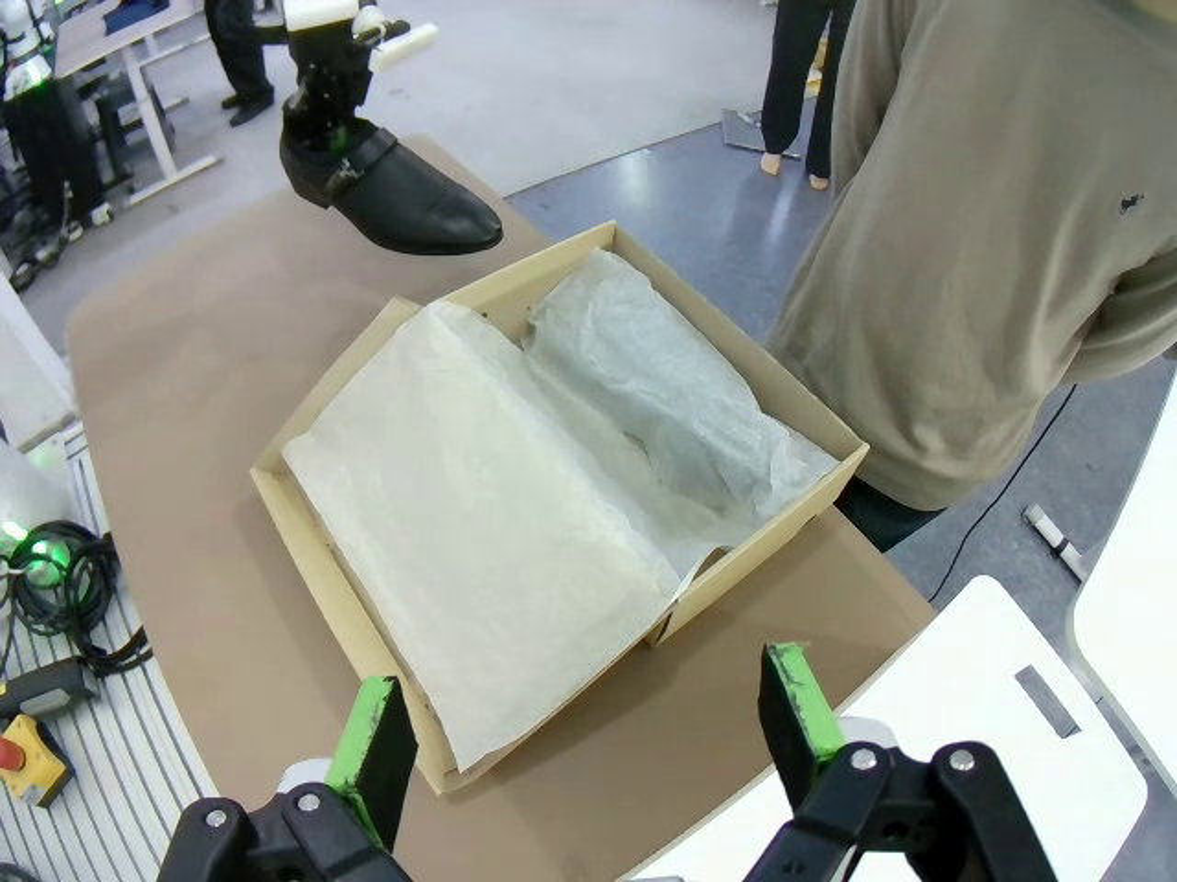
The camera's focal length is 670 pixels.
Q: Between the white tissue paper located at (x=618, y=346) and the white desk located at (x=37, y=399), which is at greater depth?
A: white desk
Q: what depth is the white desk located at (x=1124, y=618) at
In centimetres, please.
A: 53.9
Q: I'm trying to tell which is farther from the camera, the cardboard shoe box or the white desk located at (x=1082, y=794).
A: cardboard shoe box
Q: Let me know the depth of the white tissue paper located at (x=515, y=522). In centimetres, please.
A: 47.4
